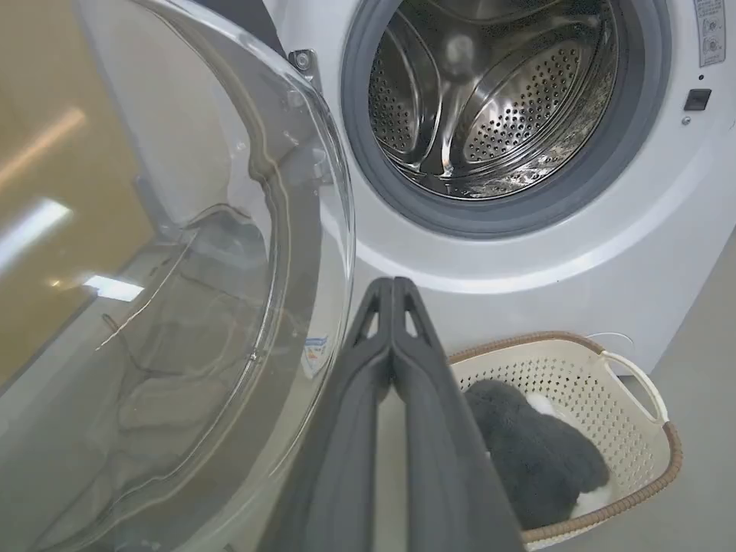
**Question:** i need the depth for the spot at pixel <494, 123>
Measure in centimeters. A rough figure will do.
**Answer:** 74 centimeters.

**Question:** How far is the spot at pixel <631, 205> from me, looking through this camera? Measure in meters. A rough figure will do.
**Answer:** 0.43 meters.

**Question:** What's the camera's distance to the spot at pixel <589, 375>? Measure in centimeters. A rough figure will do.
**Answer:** 53 centimeters.

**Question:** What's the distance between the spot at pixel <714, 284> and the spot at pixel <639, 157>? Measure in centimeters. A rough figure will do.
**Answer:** 63 centimeters.

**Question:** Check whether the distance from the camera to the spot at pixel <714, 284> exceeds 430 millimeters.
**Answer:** Yes.

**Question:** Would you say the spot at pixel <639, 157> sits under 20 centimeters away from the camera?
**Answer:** No.

